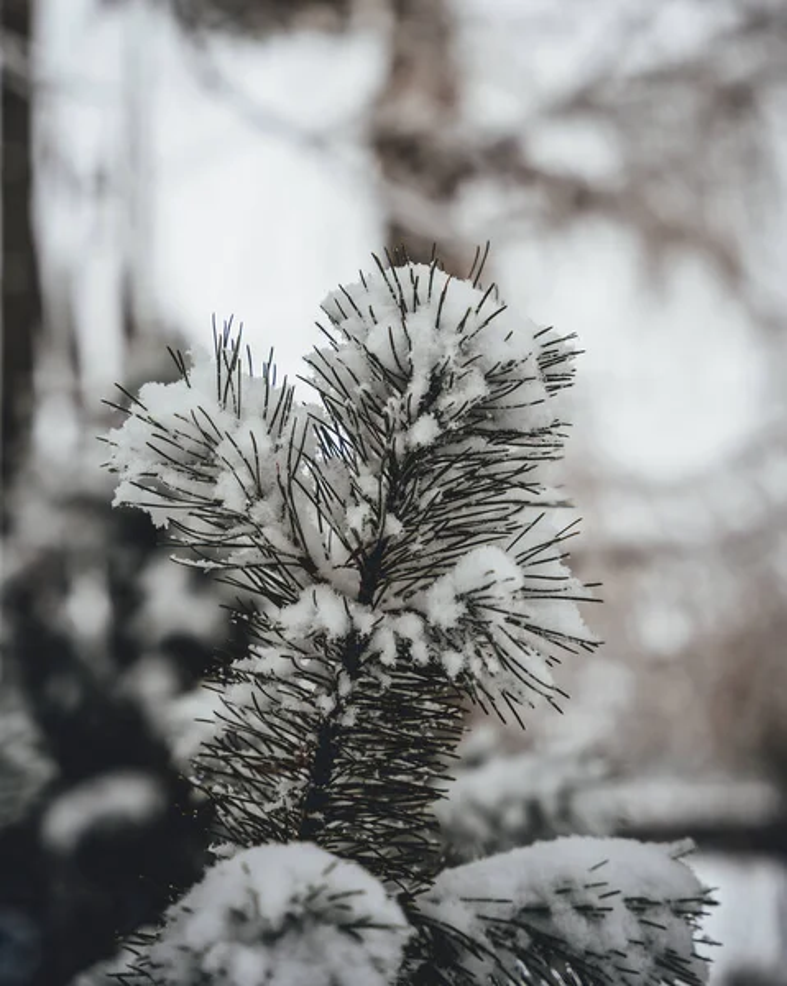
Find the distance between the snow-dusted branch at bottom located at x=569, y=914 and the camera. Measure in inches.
Approximately 15.7 in.
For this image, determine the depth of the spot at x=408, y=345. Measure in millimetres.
I'd estimate 384 mm.
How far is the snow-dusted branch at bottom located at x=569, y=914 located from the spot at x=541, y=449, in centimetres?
About 15.7 cm, straight-line.
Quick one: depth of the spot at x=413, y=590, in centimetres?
Approximately 40.4 cm.
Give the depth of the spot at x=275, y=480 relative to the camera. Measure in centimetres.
The camera is 40.0 cm from the spot at x=275, y=480.
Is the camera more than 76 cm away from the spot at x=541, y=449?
no
